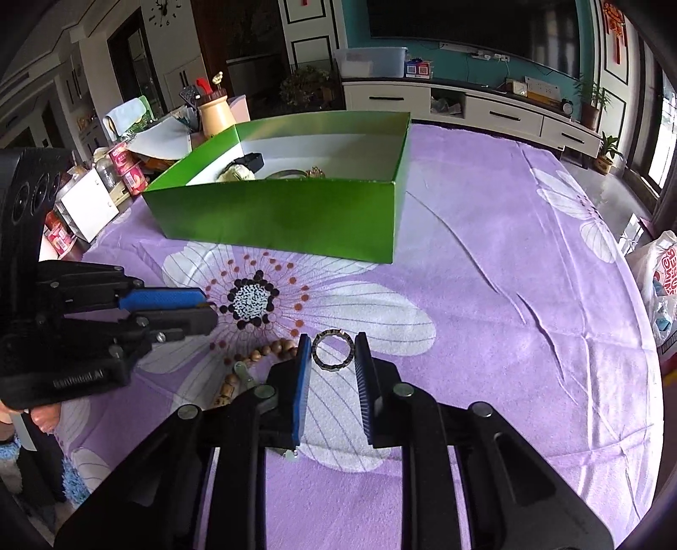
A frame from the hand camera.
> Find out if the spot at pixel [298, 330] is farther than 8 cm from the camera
yes
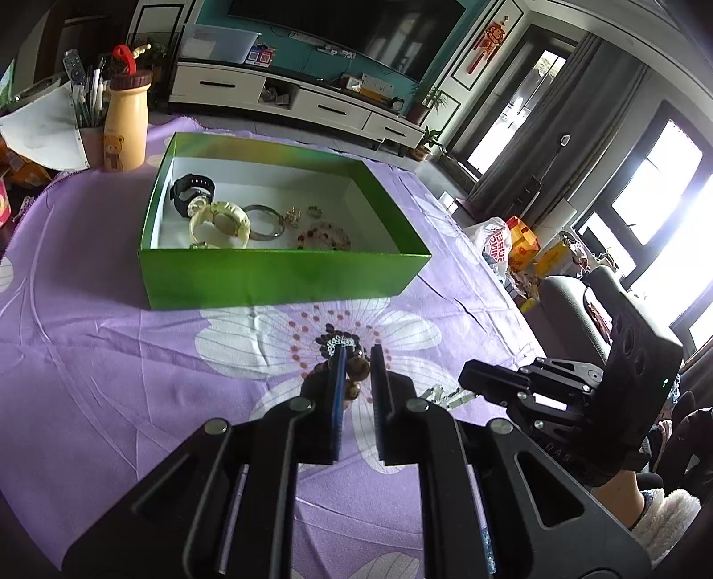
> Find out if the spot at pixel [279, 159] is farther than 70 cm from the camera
no
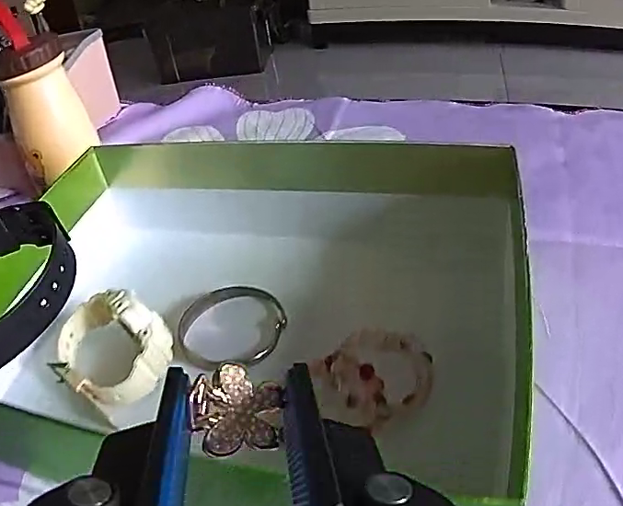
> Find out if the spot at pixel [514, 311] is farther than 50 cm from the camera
no
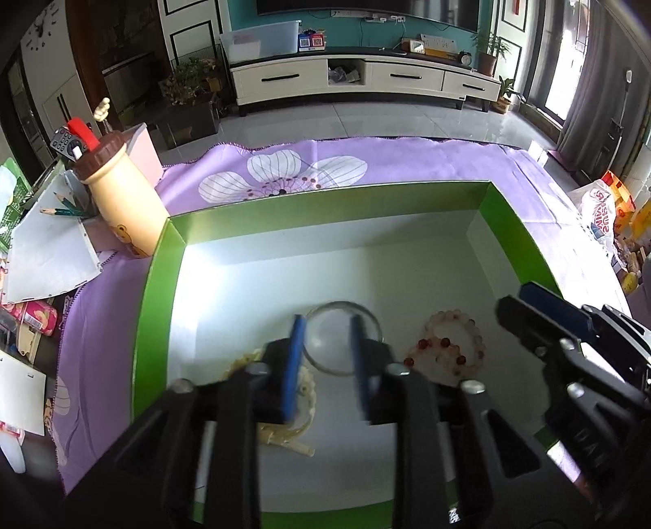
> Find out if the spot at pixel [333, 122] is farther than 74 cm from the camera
yes
